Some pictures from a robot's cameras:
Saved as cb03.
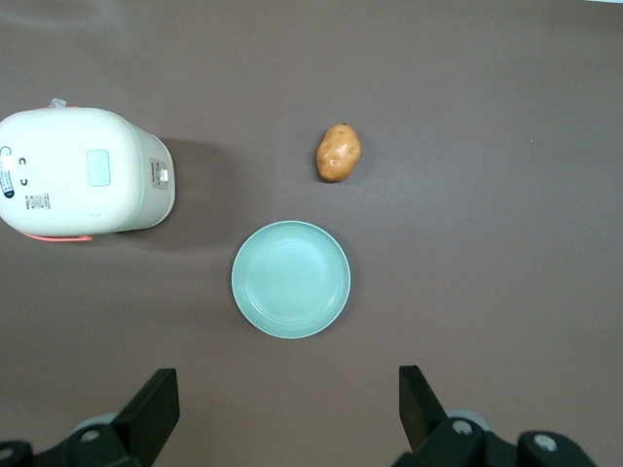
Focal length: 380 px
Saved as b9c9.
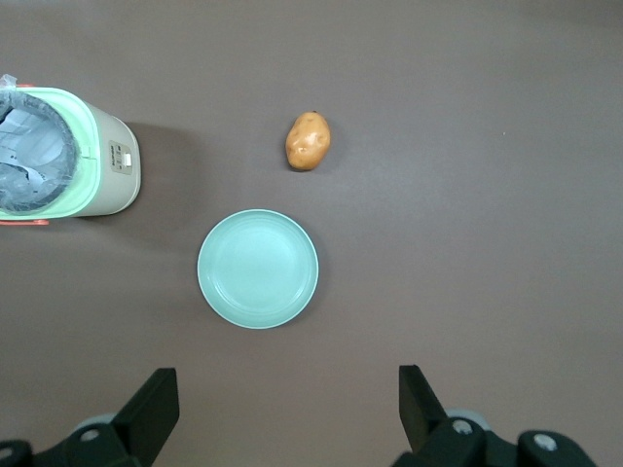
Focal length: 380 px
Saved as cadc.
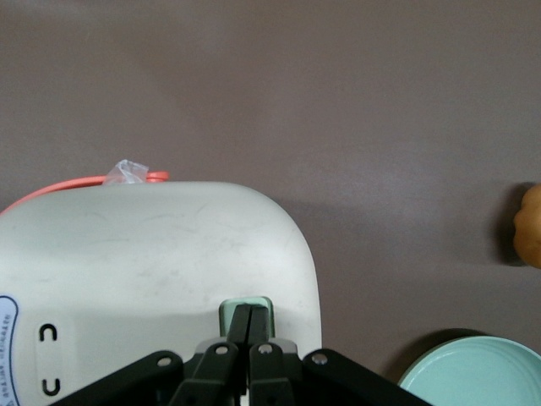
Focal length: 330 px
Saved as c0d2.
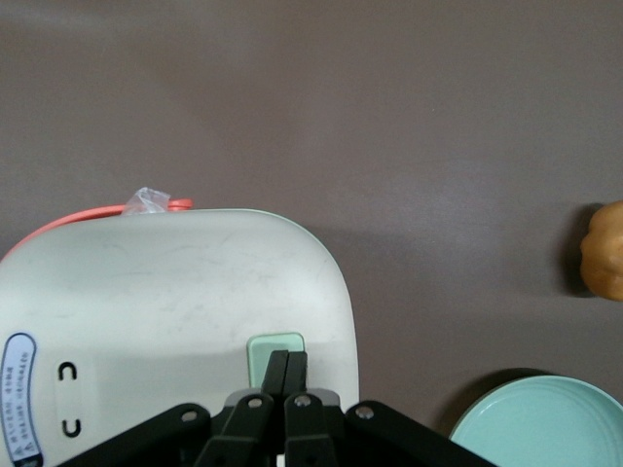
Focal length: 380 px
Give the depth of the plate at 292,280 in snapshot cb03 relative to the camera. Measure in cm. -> 64.4 centimetres or so.
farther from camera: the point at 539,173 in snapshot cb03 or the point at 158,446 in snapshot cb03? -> The point at 539,173 in snapshot cb03 is deeper.
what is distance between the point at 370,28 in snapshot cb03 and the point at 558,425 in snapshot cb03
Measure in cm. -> Roughly 77.6 centimetres.
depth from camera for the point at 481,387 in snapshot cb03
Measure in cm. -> Estimated at 66.1 centimetres.
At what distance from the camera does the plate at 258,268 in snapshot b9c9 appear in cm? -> Estimated at 63.3 centimetres.
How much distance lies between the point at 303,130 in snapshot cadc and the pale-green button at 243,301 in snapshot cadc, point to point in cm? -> About 23.0 centimetres, straight-line.
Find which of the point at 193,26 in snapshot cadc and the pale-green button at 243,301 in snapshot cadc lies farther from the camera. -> The point at 193,26 in snapshot cadc is the farther one.
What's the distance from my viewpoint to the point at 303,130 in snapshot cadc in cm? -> That's 34.6 centimetres.
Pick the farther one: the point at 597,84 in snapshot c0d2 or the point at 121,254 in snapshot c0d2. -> The point at 597,84 in snapshot c0d2, it's more distant.
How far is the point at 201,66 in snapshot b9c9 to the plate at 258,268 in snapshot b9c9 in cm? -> Estimated: 34.9 centimetres.
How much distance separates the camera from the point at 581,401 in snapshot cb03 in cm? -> About 66.3 centimetres.
